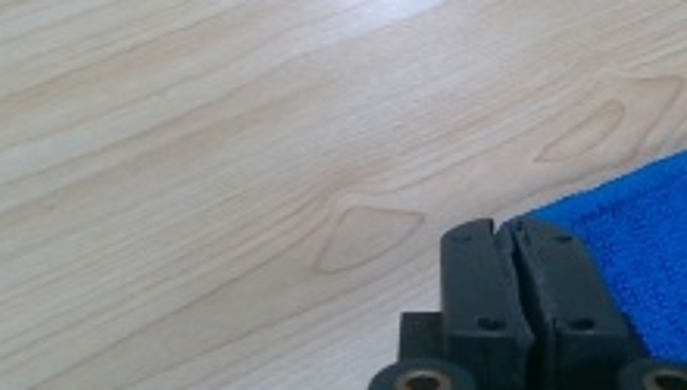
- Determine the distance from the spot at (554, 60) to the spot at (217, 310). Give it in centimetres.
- 12.5 centimetres.
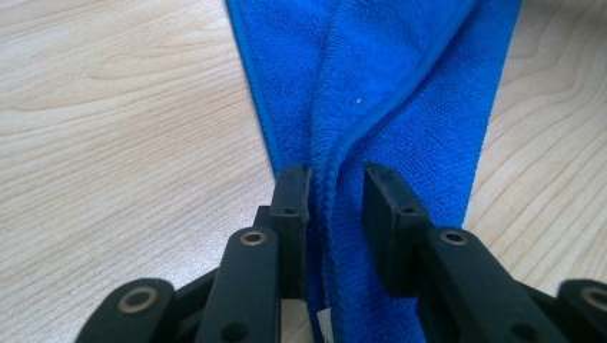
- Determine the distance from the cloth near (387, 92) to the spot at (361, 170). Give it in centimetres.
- 3.9 centimetres.
